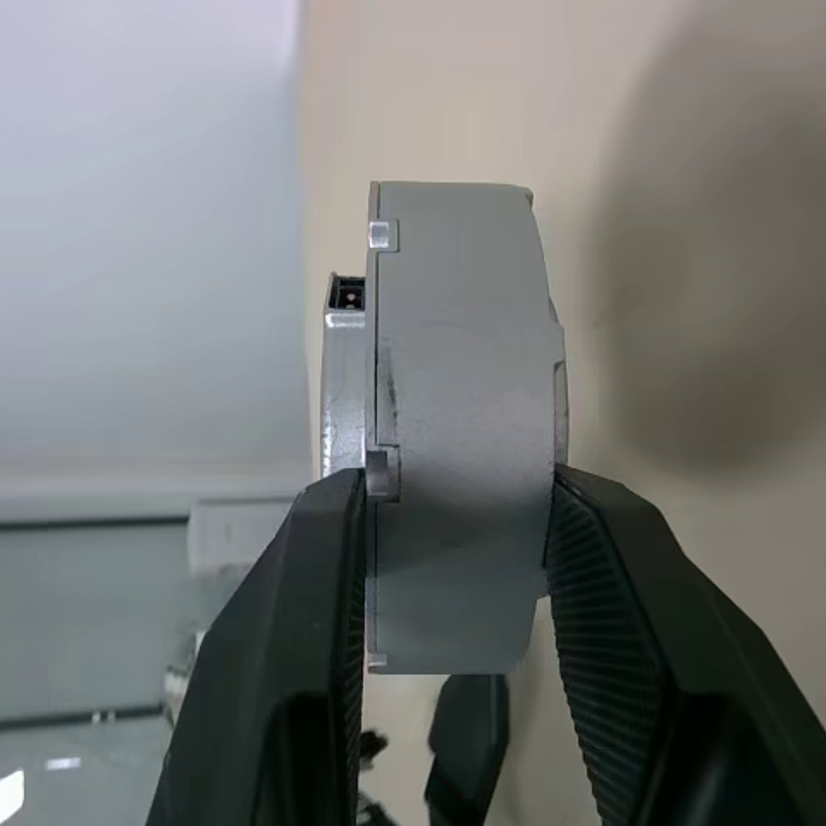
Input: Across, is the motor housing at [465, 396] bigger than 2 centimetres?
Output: Yes
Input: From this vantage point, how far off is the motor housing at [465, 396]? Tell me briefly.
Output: The motor housing at [465, 396] has a depth from the camera of 9.0 centimetres.
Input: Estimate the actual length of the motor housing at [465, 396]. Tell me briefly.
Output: The estimated length of the motor housing at [465, 396] is 8.0 centimetres.
